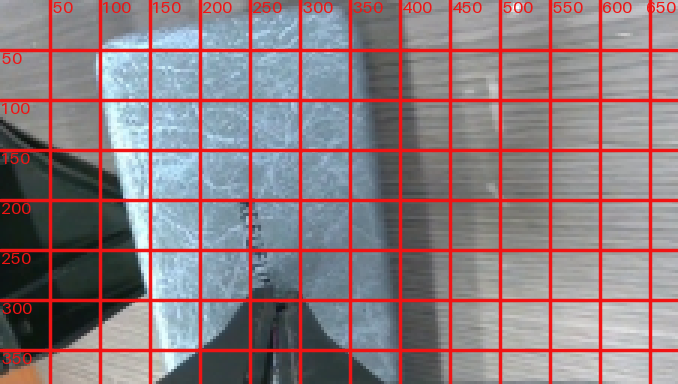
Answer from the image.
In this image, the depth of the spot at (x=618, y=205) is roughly 15.5 cm.
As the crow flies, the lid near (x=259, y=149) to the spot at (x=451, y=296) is 8.3 cm.
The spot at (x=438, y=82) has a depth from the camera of 16.8 cm.
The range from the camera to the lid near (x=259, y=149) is 14.4 cm.
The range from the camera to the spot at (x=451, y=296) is 18.4 cm.
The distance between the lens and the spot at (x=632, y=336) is 16.1 cm.
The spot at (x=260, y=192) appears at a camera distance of 14.5 cm.
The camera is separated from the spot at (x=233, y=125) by 14.1 cm.
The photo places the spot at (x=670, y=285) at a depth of 15.4 cm.
